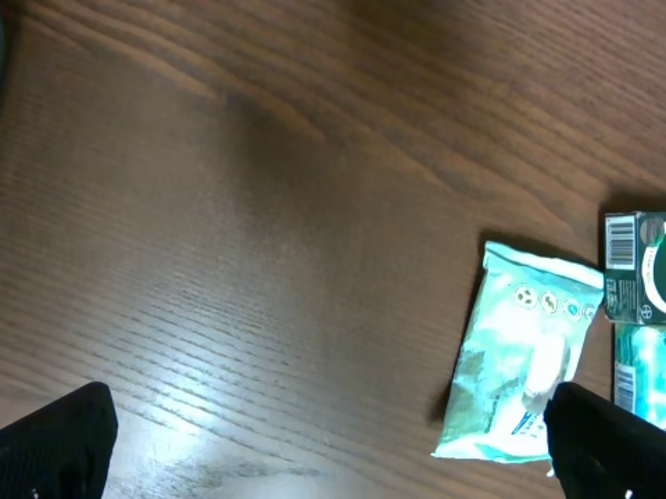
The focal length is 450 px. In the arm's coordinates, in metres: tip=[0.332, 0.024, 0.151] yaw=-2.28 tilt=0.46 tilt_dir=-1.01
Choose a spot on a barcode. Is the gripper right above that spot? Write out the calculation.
Barcode: at (620, 223)
Spot straight below the gripper: (283, 304)
Offset right in the image ≈ 0.194 m
Offset up in the image ≈ 0.048 m
Image right, in the arm's axes = (cos(yaw), sin(yaw)) = (cos(-2.28), sin(-2.28)) = (-0.651, -0.759)
Image up, in the arm's axes = (-sin(yaw), cos(yaw)) = (0.759, -0.651)
Move = offset right * image right + offset up * image up = 0.194 * (-0.651, -0.759) + 0.048 * (0.759, -0.651) = (-0.090, -0.178) m
Target = tip + move = (0.332, 0.024) + (-0.090, -0.178) = (0.242, -0.154) m
Length of the move = sqrt((-0.090)^2 + (-0.178)^2) = 0.199 m
Lined up (within 0.02 m)? 0.199 >= 0.02, so no
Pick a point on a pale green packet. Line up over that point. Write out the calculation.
Pale green packet: at (540, 295)
Spot straight below the gripper: (283, 304)
Offset right in the image ≈ 0.137 m
Offset up in the image ≈ 0.007 m
Image right, in the arm's axes = (cos(yaw), sin(yaw)) = (cos(-2.28), sin(-2.28)) = (-0.651, -0.759)
Image up, in the arm's axes = (-sin(yaw), cos(yaw)) = (0.759, -0.651)
Move = offset right * image right + offset up * image up = 0.137 * (-0.651, -0.759) + 0.007 * (0.759, -0.651) = (-0.084, -0.109) m
Target = tip + move = (0.332, 0.024) + (-0.084, -0.109) = (0.248, -0.085) m
Length of the move = sqrt((-0.084)^2 + (-0.109)^2) = 0.138 m
Lined up to begin with (within 0.02 m)? 0.138 >= 0.02, so no
